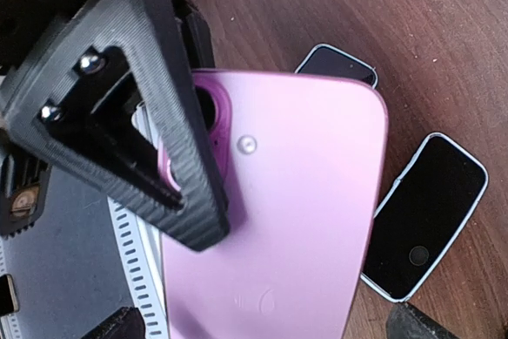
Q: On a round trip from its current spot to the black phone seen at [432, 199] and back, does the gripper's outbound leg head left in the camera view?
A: no
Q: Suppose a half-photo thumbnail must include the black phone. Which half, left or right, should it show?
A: right
